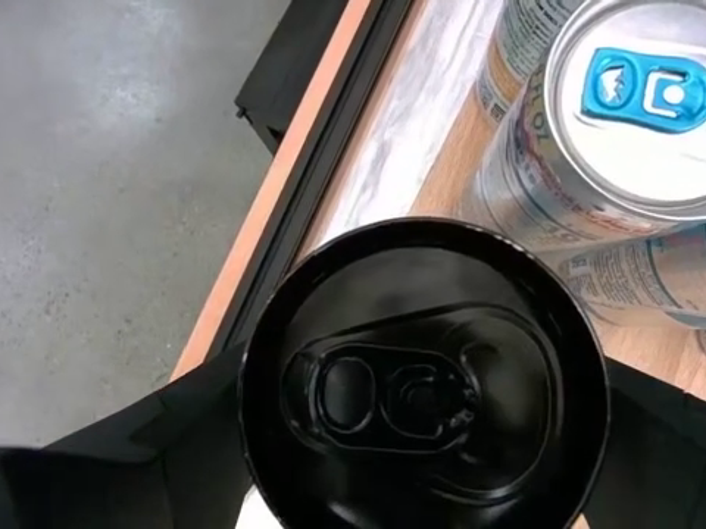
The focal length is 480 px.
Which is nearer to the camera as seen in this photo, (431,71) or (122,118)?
(431,71)

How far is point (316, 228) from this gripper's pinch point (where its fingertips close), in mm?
165

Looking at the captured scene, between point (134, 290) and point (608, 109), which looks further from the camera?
point (134, 290)

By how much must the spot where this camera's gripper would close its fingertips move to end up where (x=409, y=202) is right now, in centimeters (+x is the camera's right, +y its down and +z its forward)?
(2.0, -5.4, 15.0)

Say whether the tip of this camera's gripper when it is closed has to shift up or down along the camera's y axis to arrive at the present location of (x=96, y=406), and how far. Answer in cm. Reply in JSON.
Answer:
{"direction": "down", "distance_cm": 30.3}

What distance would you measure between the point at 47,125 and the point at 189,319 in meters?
0.609

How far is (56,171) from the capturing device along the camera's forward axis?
1.153 m

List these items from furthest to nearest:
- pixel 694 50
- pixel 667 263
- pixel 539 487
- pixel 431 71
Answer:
pixel 431 71 → pixel 667 263 → pixel 694 50 → pixel 539 487

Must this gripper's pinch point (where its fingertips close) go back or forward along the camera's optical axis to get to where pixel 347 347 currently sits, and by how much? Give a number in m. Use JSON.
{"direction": "back", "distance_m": 0.036}

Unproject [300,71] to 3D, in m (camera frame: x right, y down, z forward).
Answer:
(-0.070, -0.259, 0.638)

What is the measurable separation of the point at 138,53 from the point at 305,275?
1334 mm

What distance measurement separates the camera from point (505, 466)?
0.232ft

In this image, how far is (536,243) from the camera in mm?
137

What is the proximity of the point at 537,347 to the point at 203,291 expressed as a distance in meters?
1.086

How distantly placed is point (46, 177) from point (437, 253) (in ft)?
4.378

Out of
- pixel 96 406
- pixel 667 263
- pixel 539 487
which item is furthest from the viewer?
pixel 96 406

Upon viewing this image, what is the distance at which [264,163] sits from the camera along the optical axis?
112.4cm

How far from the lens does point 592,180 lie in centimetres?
9.3

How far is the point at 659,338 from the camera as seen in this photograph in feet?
0.700

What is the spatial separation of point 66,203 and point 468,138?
116.2 centimetres

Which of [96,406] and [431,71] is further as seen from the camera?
[96,406]

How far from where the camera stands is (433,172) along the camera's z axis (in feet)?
0.854

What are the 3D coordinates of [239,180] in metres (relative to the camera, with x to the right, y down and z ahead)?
(-0.268, -0.198, 1.121)

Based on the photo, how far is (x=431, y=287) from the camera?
0.076 meters

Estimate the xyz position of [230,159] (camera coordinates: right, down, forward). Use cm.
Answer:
(-29.1, -24.9, 112.9)

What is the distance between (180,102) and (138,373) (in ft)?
2.145

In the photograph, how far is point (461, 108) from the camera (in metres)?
0.264
